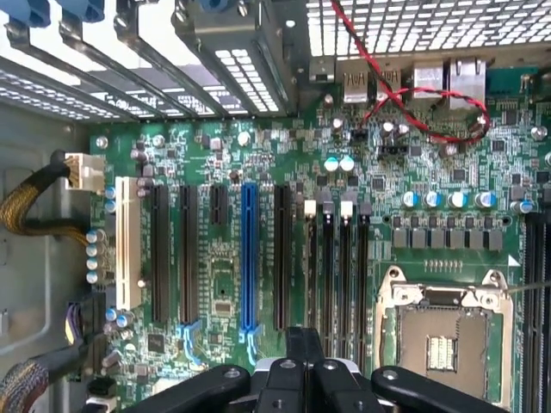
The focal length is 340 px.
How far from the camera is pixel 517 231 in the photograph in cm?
19.3

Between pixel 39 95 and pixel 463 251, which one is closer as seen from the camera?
pixel 39 95

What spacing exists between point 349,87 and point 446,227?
0.325ft

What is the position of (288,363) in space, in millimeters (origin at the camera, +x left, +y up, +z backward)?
(-5, -50, -111)

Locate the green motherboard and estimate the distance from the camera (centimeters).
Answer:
[223,284], 22.2 centimeters

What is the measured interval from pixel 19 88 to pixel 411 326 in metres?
0.243

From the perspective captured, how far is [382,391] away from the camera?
96 mm

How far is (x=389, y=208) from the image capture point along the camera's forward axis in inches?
8.03

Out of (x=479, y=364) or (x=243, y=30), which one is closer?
(x=243, y=30)

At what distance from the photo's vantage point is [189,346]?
212 millimetres

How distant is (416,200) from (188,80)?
13.8 centimetres

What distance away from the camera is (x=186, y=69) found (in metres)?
0.142

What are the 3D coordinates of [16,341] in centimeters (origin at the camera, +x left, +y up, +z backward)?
(14.6, -7.4, -19.0)

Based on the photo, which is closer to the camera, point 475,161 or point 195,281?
point 475,161

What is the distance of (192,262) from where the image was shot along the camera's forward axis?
0.722 feet

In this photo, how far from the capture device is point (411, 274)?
203mm

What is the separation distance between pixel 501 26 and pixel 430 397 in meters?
0.147

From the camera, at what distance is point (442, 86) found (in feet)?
0.569
